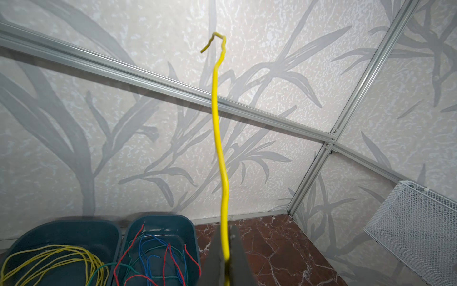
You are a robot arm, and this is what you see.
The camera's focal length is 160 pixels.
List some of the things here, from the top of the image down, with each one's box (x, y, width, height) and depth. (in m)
- dark teal plastic bin: [118, 214, 82, 72], 0.461 m
- dark teal plastic bin: [1, 220, 120, 66], 0.373 m

